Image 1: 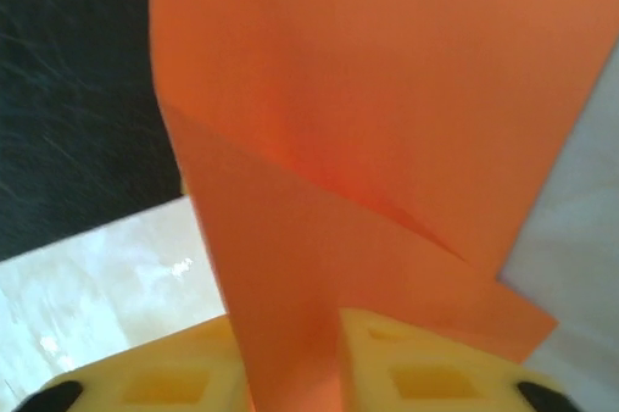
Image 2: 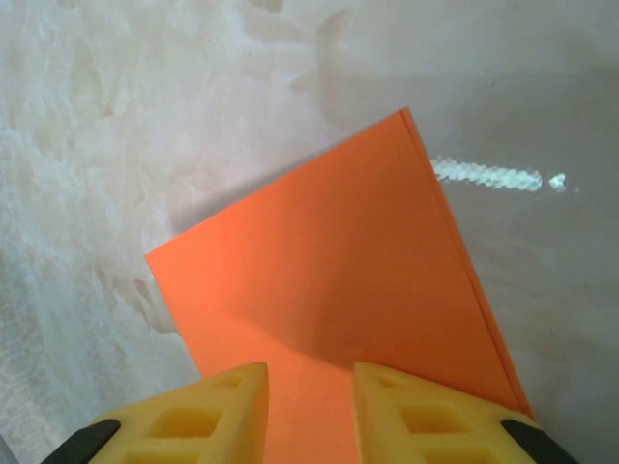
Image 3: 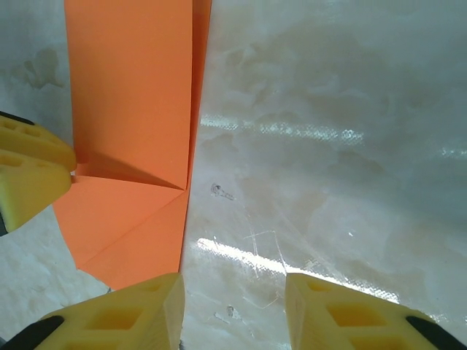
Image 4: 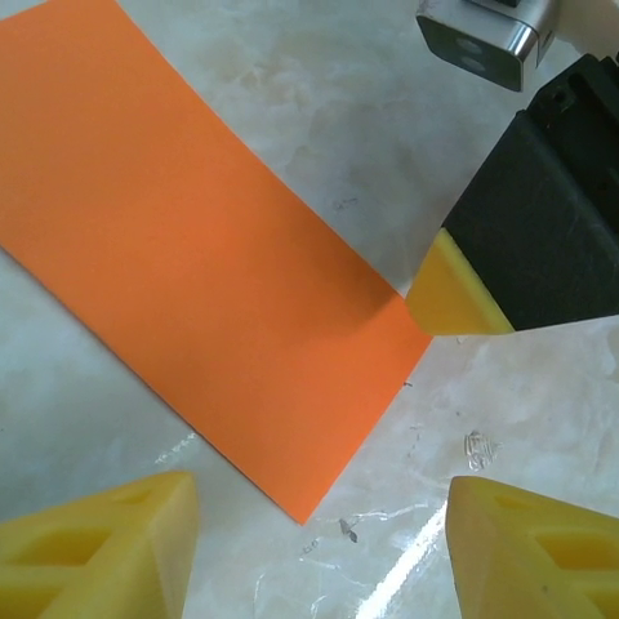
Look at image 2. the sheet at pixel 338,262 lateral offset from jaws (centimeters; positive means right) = 0.6
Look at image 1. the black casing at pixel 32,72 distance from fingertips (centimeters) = 6.6
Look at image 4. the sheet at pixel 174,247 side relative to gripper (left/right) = left
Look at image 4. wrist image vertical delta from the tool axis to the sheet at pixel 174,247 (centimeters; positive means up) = 1.4
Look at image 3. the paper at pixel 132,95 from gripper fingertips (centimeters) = 13.0
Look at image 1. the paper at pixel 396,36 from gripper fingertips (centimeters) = 6.1
